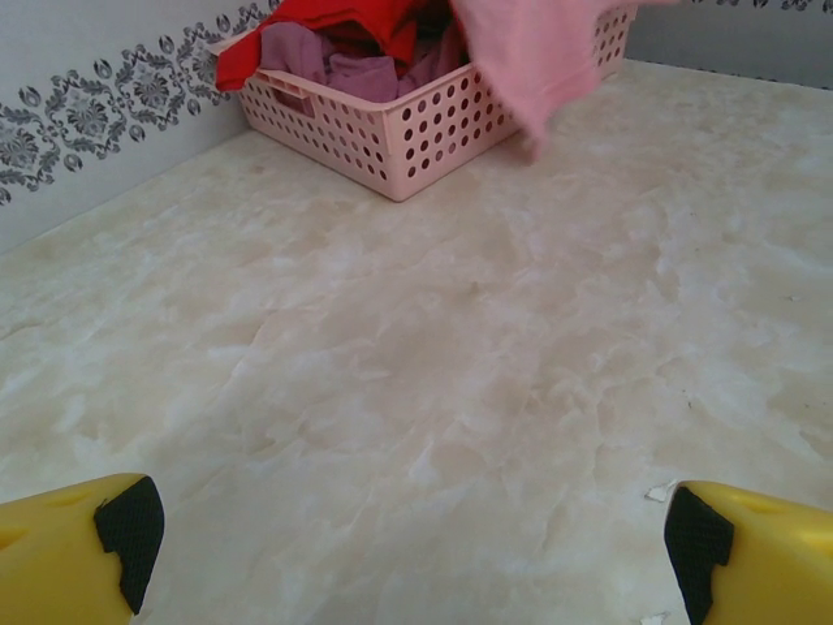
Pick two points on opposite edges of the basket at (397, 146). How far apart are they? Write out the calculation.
True span: about 23.3 cm
Edge pixels: (271, 137), (515, 131)
Span in the image = sqrt((515 - 271)^2 + (137 - 131)^2) = 244 px
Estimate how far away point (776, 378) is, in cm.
24.8
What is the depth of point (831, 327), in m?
0.265
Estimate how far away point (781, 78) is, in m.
0.517
